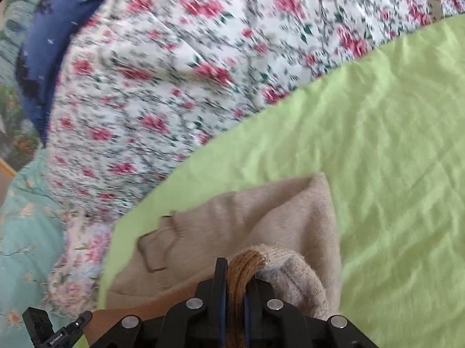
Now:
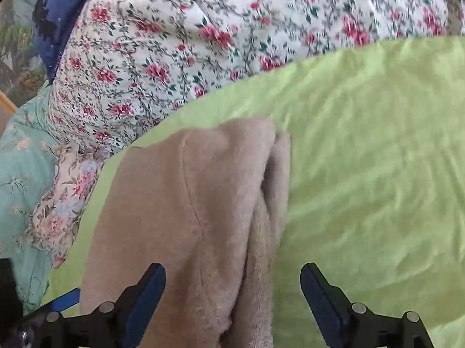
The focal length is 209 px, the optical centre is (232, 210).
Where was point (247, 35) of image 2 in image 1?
[245, 68]
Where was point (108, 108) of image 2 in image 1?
[109, 168]
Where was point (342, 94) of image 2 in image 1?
[368, 115]
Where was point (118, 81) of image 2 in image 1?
[114, 138]
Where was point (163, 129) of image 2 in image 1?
[173, 184]
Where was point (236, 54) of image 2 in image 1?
[237, 90]
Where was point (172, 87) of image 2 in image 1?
[174, 138]
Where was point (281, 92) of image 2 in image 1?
[297, 125]
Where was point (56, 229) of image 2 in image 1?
[75, 297]
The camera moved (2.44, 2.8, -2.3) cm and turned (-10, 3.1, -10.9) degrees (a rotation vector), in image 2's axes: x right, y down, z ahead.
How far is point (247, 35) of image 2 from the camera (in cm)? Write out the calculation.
In image 1: (245, 68)
Lens distortion: too large to triangulate
Estimated depth ≈ 22.3 cm
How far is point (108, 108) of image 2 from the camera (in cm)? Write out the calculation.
In image 1: (109, 168)
Lens distortion: too large to triangulate
Estimated depth ≈ 37.4 cm
